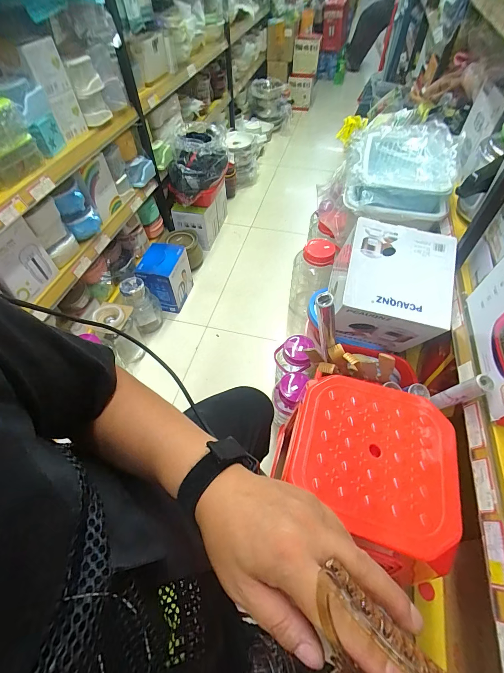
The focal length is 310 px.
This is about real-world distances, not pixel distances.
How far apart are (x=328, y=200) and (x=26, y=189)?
123.7 centimetres

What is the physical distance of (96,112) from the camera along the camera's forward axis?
102.5 cm

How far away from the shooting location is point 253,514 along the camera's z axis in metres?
0.223

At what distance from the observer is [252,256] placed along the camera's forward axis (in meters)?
1.884

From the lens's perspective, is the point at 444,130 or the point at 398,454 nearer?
the point at 398,454

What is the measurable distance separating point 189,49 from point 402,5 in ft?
4.433

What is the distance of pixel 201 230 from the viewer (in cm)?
174.9

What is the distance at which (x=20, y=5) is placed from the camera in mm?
719

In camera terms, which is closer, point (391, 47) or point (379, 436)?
point (379, 436)

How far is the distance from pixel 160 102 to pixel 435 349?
4.829ft

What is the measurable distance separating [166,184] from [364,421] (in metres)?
1.447

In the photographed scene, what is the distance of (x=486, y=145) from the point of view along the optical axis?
0.887 meters

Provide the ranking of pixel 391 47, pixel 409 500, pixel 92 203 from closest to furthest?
pixel 409 500
pixel 92 203
pixel 391 47

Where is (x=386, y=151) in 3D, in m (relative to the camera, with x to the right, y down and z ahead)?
(0.509, -0.697, 1.170)

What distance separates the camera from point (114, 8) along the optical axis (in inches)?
44.10

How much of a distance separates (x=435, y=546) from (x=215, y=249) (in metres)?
1.658

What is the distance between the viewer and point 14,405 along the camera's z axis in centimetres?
19.6

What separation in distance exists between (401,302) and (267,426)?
471 mm

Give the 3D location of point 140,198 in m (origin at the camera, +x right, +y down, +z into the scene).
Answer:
(-0.484, -0.600, 1.350)

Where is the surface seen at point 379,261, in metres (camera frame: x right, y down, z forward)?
(0.346, -0.203, 0.843)

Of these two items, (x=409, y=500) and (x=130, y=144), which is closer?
(x=409, y=500)

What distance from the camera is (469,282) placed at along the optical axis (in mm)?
818

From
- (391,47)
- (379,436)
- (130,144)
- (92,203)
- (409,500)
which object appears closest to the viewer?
(409,500)
